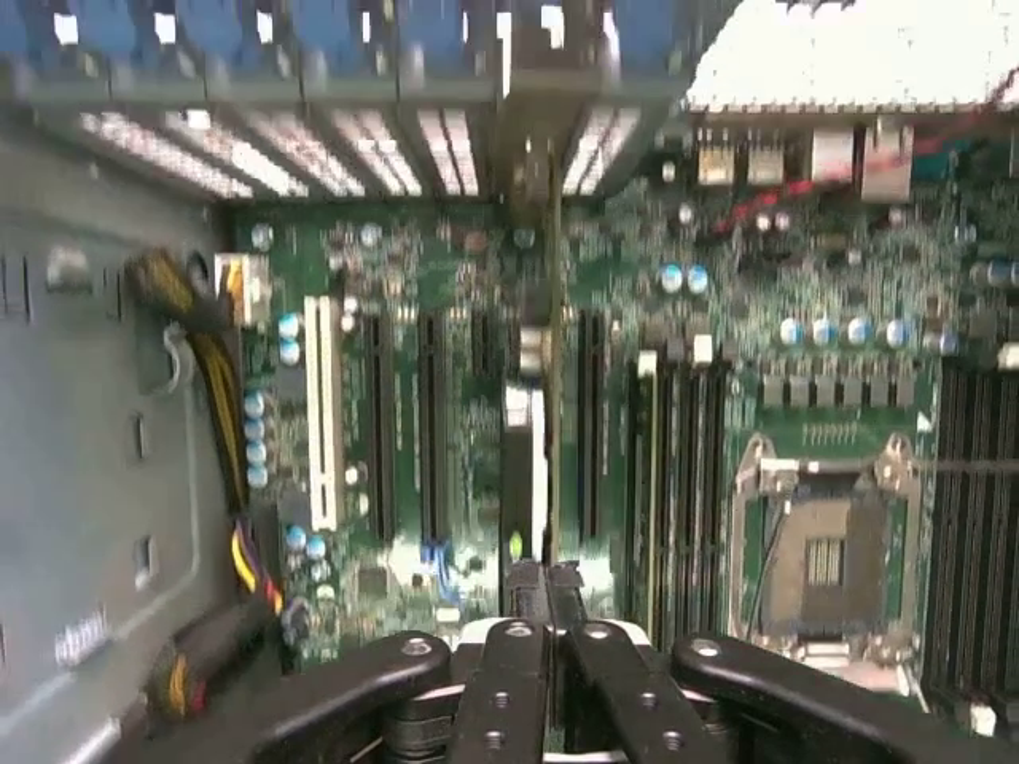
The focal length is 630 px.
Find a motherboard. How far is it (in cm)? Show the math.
Position in the image: (653, 389)
Edges: (247, 396), (943, 429)
Size in pixels = √((943 − 247)² + (429 − 396)²) = 697 px
Actual size ≈ 27.2 cm
Depth = focal length × actual size / size in pixels = 630 × 27.2 / 697 = 24.6 cm
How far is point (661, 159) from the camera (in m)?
0.228
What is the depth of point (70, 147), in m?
0.157
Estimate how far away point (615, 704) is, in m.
0.085
